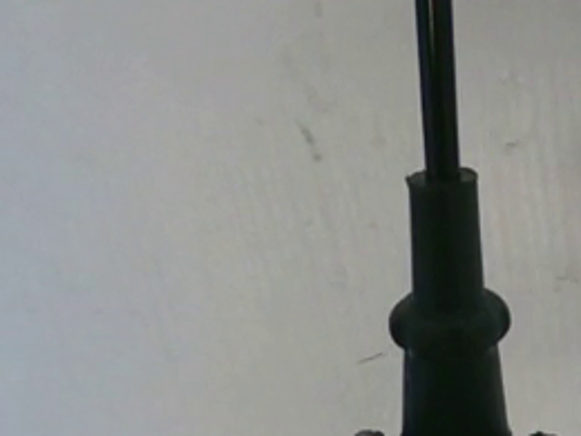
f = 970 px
measured depth of point <144, 215> (mm)	326
measured depth of point <392, 171> (mm)	290
measured depth of point <423, 242> (mm)	129
measured depth of point <267, 202> (mm)	308
measured depth of point <329, 289> (mm)	305
measured depth of point <318, 370> (mm)	312
point <501, 48> z distance from camera (mm)	271
